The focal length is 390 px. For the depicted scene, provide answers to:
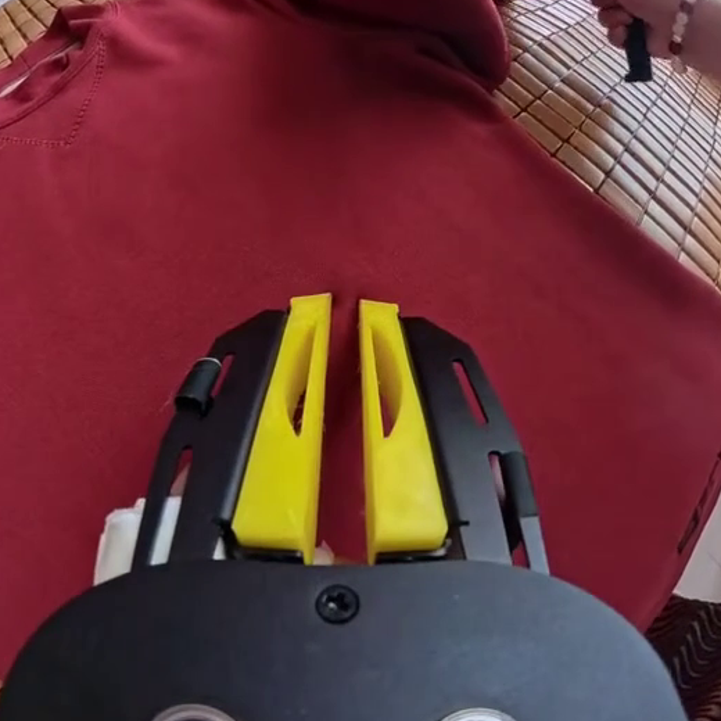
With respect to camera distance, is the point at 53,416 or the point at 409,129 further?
the point at 409,129

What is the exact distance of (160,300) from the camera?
0.163 meters

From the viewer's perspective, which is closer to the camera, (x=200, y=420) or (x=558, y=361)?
(x=200, y=420)

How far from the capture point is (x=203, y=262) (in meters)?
0.169

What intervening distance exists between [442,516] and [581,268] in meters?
0.179

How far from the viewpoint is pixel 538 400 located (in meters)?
0.176

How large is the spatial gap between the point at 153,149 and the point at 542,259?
0.225m

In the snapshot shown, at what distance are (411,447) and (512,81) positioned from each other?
295mm

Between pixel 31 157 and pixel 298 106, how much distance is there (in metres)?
0.176

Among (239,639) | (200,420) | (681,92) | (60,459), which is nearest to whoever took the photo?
(239,639)

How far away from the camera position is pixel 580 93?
24.3 centimetres

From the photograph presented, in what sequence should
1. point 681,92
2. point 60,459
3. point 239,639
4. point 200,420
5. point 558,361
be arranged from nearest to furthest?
point 239,639 < point 200,420 < point 60,459 < point 558,361 < point 681,92

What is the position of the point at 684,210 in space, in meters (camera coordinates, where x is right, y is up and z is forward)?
(0.255, 0.106, 0.227)

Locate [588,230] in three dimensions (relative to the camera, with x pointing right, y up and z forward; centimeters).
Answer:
(13.1, 7.0, 19.2)

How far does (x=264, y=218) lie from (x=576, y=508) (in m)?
0.206

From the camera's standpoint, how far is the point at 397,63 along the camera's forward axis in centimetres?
20.5

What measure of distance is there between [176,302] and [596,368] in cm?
20.8

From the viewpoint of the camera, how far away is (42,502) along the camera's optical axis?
0.135 metres

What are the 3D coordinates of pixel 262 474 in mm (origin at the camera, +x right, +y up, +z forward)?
(-19, -23, 74)

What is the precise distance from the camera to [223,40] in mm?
200

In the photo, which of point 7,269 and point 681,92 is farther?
point 681,92

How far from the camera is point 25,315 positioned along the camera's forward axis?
150 mm

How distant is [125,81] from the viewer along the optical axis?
0.186 m
